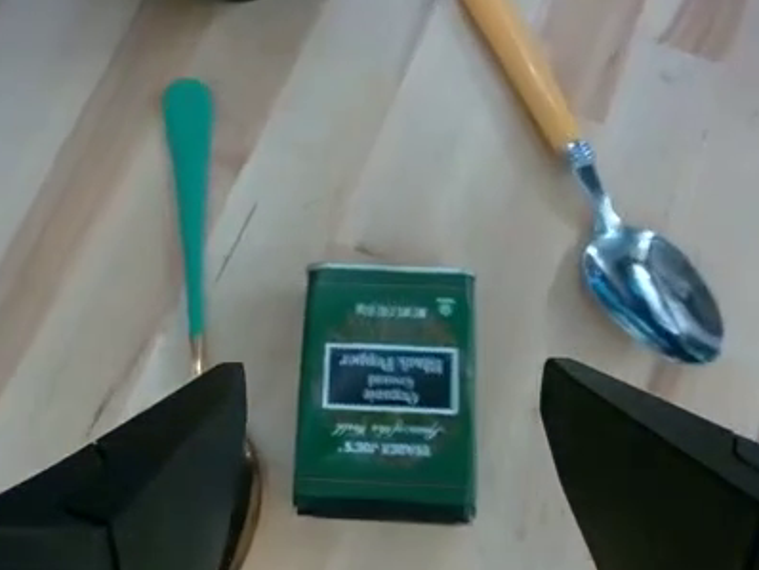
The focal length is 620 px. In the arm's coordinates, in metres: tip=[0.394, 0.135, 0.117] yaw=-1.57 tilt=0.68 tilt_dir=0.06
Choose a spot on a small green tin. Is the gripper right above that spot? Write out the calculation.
Small green tin: at (389, 393)
Going straight down, the gripper lands at: (395, 441)
Gap right in the image ≈ -0.002 m
Gap up in the image ≈ 0.015 m
Image right, in the arm's axes = (cos(yaw), sin(yaw)) = (cos(-1.57), sin(-1.57)) = (0.001, -1.000)
Image up, in the arm's axes = (-sin(yaw), cos(yaw)) = (1.000, 0.001)
Move = gap right × image right + gap up × image up = -0.002 × (0.001, -1.000) + 0.015 × (1.000, 0.001) = (0.015, 0.002) m
Goal = tip + move = (0.394, 0.135) + (0.015, 0.002) = (0.409, 0.137) m
Length of the move = √(0.015² + 0.002²) = 0.015 m
Lined up (within 0.02 m)? 0.015 < 0.02, so yes
